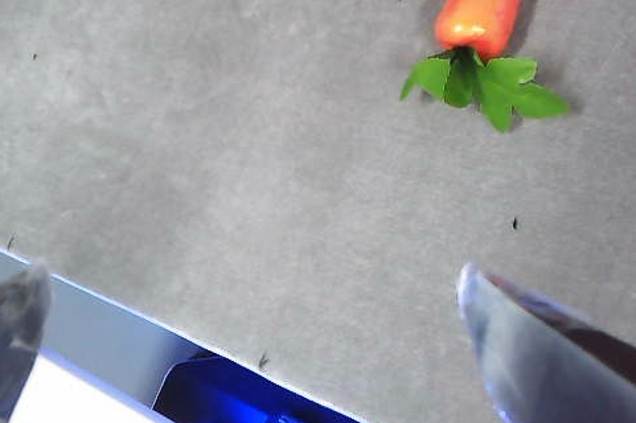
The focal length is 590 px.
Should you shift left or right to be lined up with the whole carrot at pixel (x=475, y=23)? The answer is right.
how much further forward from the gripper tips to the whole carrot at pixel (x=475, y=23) 8.8 inches.
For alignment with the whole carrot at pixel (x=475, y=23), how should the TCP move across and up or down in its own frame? Go 4.7 inches right and 1.0 inches up.
